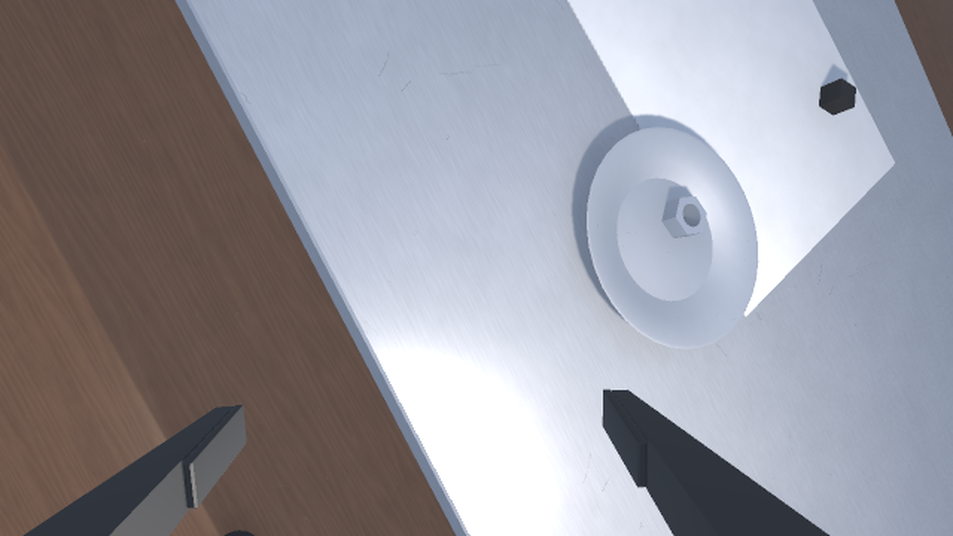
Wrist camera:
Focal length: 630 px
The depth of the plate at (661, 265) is 535 mm.
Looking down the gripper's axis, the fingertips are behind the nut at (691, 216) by 382 mm.
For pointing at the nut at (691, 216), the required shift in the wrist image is up.
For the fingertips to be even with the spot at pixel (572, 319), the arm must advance 318 mm.
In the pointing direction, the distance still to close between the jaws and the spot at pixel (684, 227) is 362 mm.
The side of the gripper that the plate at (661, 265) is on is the right.
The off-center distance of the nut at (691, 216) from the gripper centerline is 215 mm right.
